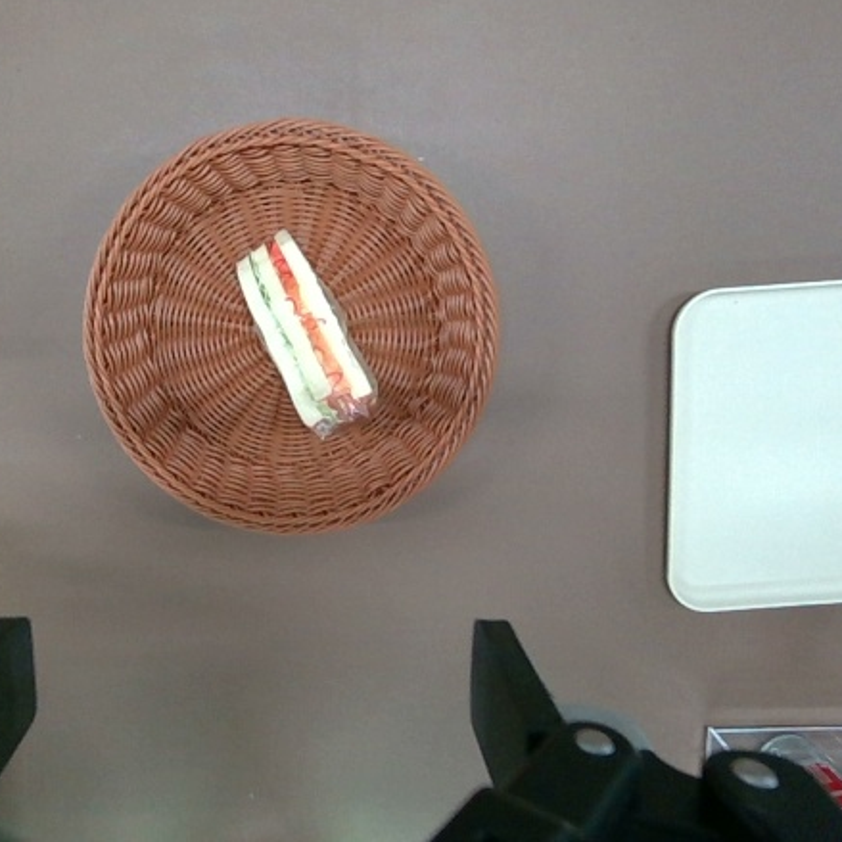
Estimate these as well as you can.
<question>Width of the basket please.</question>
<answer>~29.0 cm</answer>
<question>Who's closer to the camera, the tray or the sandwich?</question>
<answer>the sandwich</answer>
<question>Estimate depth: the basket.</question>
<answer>~56.1 cm</answer>
